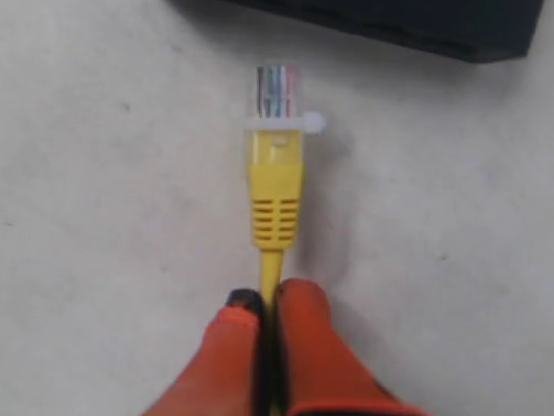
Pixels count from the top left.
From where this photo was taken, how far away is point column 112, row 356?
14.4 centimetres.
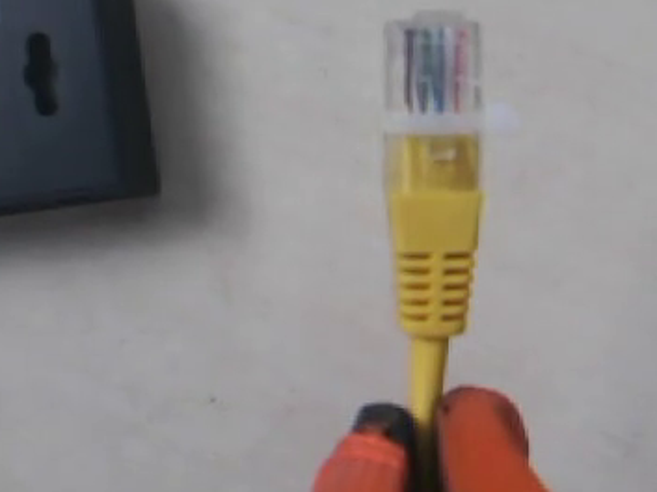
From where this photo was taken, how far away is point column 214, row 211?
21.5 centimetres.
